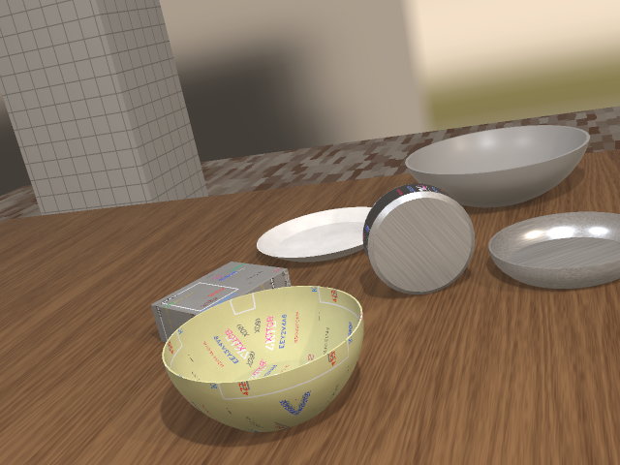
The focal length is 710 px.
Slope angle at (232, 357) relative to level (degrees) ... 53°
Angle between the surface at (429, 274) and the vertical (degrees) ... 0°
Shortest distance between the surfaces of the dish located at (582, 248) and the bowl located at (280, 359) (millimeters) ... 143 mm
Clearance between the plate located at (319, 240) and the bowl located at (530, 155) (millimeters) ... 45 mm
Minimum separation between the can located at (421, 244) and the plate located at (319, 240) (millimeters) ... 76 mm
